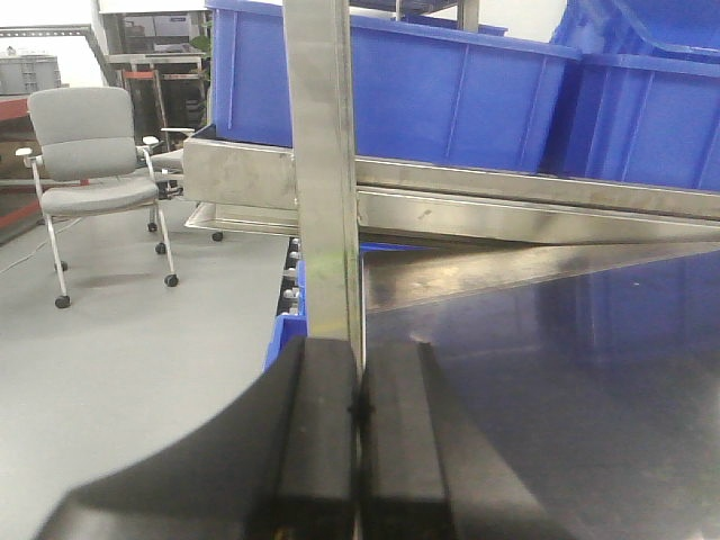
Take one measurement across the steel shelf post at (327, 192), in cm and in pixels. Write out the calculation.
Real span ~ 6.0 cm
Edges: (296, 194), (355, 191)
Span in the image = sqrt((355 - 296)**2 + (194 - 191)**2) = 59 px
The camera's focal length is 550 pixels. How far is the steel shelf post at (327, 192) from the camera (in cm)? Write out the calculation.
Distance from the camera = focal length * real span / span in the image = 550 * 6.0 / 59 = 55.9 cm
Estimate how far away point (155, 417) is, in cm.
169.6
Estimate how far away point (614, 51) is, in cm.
70.2
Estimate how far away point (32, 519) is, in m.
1.322
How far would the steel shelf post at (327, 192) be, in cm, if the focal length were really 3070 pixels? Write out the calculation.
Distance from the camera = focal length * real span / span in the image = 3070 * 6.0 / 59 = 312.2 cm
